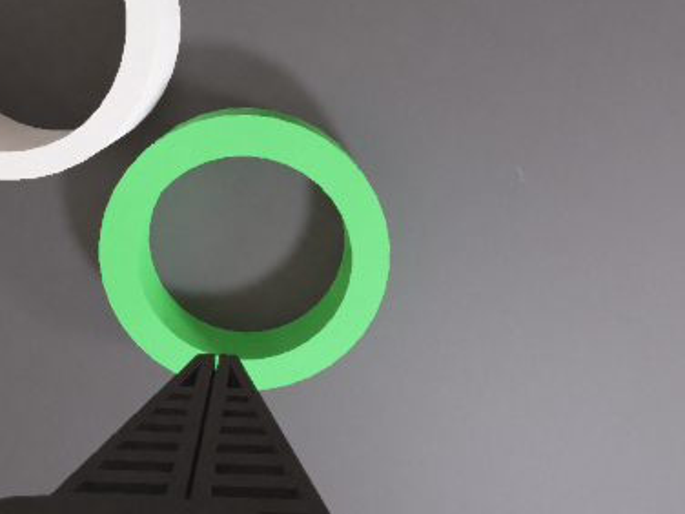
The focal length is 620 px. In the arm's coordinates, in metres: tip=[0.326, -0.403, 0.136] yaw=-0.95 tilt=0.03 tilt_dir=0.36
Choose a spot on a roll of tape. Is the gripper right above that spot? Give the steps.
Roll of tape: at (266, 347)
Going straight down, the gripper lands at: (239, 229)
Offset right in the image ≈ 0.011 m
Offset up in the image ≈ -0.043 m
Image right, in the arm's axes = (cos(yaw), sin(yaw)) = (cos(-0.95), sin(-0.95)) = (0.582, -0.813)
Image up, in the arm's axes = (-sin(yaw), cos(yaw)) = (0.813, 0.582)
Move = offset right × image right + offset up × image up = 0.011 × (0.582, -0.813) + (-0.043) × (0.813, 0.582) = (-0.029, -0.034) m
Goal = tip + move = (0.326, -0.403) + (-0.029, -0.034) = (0.297, -0.437) m
Length of the move = √((-0.029)² + (-0.034)²) = 0.045 m
Lined up (within 0.02 m)? 0.045 ≥ 0.02, so no
